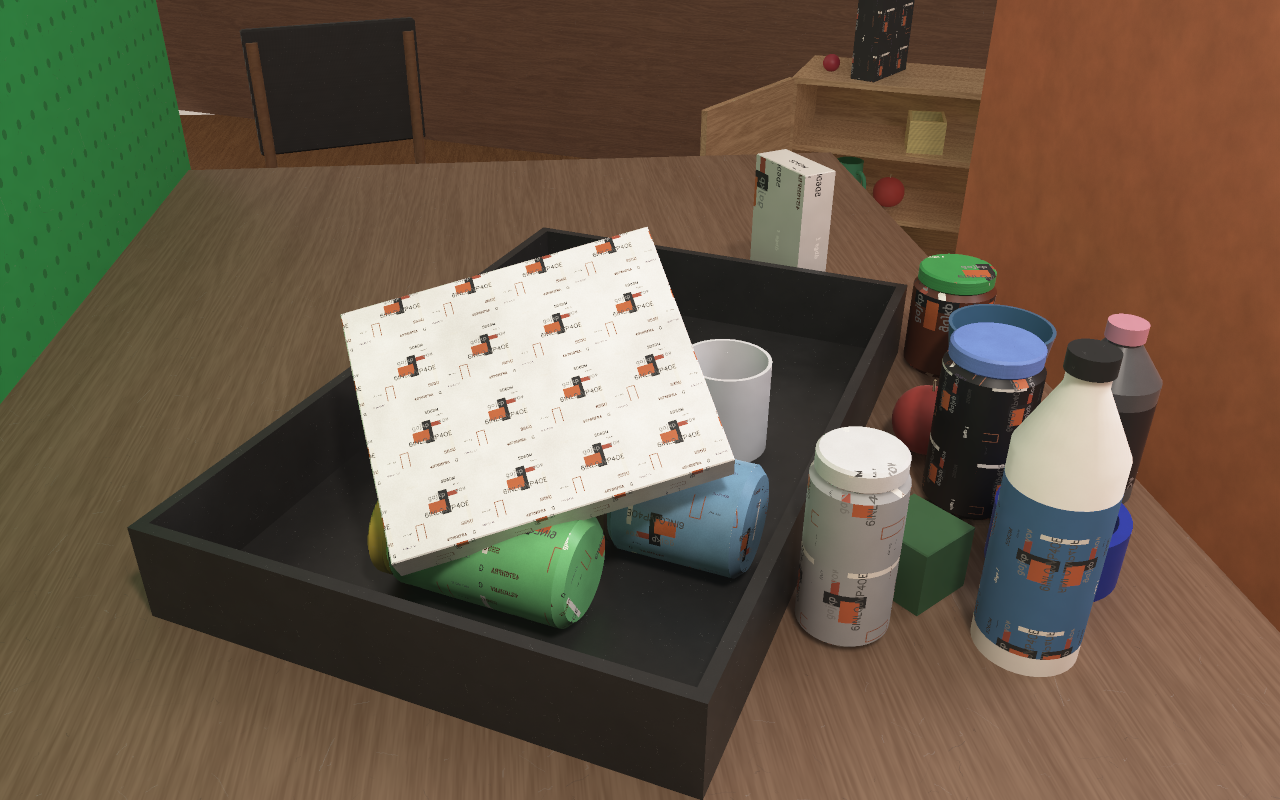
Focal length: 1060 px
Query: For this image, determine the depth of the surface at x=1004, y=571. In cm, please.
Result: Close to 66.5 cm.
Query: What's the z-distance of the jar at pixel x=942, y=298 from the camera (cm)?
Result: It's 99.2 cm away.
Query: Looking at this photo, what's the depth of the box at pixel x=530, y=400 (cm)?
Result: It's roughly 70.9 cm from the lens.
Query: Which is farther from the spot the photo was taken from, the surface at x=967, y=577 or the surface at x=1119, y=717?
Result: Looks like the surface at x=967, y=577.
